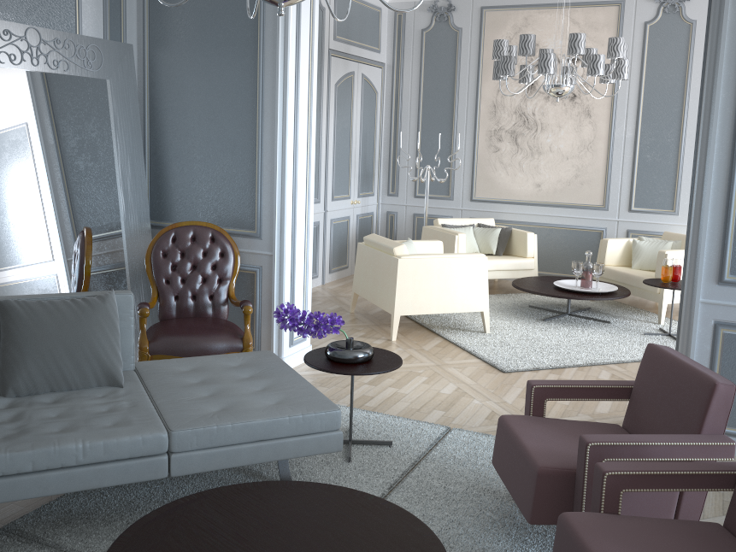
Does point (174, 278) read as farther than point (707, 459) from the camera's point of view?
Yes

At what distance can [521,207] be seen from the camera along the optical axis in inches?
284

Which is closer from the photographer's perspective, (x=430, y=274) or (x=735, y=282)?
(x=735, y=282)

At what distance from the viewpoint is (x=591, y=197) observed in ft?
22.7

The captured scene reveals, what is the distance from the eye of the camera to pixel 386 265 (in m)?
5.12

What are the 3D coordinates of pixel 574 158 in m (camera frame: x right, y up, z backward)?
(1.90, 1.08, -6.94)

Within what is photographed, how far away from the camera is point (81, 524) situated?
2519 millimetres

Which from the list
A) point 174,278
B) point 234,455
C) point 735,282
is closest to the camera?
point 234,455

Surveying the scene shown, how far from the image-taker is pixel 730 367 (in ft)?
10.8

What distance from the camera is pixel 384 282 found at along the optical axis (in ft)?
16.9

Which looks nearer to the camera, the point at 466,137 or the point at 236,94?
the point at 236,94

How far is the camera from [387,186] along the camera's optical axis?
7748mm

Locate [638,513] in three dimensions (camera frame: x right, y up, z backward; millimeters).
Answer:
(813, -711, -2314)

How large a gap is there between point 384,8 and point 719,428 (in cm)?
603

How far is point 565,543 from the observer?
1.93 m

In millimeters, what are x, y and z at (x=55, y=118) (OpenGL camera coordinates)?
(-1563, 790, -3748)

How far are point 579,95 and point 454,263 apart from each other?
2.70m

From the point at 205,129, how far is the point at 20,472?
8.01 ft

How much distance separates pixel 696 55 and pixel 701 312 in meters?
3.94

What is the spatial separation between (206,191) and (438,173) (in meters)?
3.64

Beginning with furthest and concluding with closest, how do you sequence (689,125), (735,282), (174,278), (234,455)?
(689,125) > (174,278) > (735,282) > (234,455)

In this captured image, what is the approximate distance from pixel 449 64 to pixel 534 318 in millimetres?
2870

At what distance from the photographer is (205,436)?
2.45m
